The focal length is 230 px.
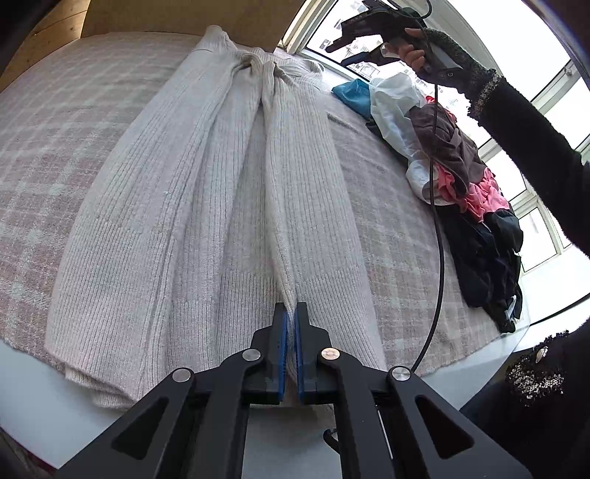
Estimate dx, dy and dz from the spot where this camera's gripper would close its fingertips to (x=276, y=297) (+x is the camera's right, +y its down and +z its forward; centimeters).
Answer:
(-0.8, -0.6, 0.7)

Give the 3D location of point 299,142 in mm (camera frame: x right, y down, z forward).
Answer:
(9, -97, 189)

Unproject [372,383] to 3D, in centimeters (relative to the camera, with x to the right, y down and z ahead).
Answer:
(2.8, 4.5, 6.4)

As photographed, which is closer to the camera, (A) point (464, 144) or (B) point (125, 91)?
(B) point (125, 91)

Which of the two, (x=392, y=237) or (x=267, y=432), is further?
(x=392, y=237)

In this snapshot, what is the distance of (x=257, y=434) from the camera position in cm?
9.7

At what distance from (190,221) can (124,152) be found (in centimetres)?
7.1

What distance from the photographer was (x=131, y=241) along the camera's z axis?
10.0 centimetres

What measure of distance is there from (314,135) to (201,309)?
18.5 cm

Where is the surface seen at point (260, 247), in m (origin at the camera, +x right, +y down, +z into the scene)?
(-0.019, -0.002, 0.146)

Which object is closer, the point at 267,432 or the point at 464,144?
the point at 267,432

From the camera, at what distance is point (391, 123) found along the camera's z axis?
0.30m

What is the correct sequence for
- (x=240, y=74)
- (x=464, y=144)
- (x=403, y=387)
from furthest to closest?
(x=464, y=144), (x=240, y=74), (x=403, y=387)

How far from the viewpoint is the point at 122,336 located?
0.08m

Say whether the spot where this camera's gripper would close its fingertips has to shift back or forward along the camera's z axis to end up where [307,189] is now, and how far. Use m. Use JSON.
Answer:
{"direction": "forward", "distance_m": 0.039}

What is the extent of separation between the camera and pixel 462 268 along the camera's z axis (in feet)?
0.88

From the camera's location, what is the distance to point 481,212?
0.28 metres

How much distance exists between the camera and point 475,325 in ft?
0.83

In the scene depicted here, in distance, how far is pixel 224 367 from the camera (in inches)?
2.73

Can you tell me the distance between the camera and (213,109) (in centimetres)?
15.9

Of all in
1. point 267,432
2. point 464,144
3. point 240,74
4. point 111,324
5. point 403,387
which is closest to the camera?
point 403,387

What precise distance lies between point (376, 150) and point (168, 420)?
1.221ft

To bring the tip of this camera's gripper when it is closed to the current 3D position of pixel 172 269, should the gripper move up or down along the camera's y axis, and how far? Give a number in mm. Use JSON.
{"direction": "up", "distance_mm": 24}

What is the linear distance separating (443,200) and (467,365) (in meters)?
0.25

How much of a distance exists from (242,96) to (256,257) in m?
0.17

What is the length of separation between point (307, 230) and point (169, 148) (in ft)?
0.37

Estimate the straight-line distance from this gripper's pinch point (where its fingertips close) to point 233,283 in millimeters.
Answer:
37
